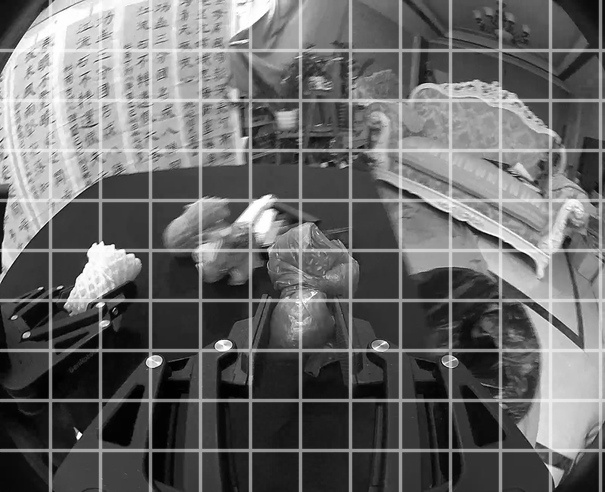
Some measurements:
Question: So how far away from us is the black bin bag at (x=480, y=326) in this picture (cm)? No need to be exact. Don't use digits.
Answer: thirty centimetres

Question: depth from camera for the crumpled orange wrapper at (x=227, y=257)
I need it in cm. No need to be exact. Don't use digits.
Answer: twenty centimetres

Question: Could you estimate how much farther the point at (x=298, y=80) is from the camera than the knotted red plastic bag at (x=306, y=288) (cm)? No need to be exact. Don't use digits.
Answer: one hundred four centimetres

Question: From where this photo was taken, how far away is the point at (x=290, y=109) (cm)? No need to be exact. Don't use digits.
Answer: one hundred thirty-one centimetres

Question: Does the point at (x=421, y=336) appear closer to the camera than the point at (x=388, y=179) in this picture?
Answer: yes

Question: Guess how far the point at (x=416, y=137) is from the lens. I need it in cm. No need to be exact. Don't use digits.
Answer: one hundred forty-eight centimetres

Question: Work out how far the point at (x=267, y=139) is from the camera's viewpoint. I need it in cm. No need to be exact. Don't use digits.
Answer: one hundred fifty-eight centimetres

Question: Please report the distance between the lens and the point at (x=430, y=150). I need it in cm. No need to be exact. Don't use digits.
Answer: one hundred thirty-four centimetres

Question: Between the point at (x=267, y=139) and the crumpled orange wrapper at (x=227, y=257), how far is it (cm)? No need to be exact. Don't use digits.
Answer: one hundred sixty centimetres

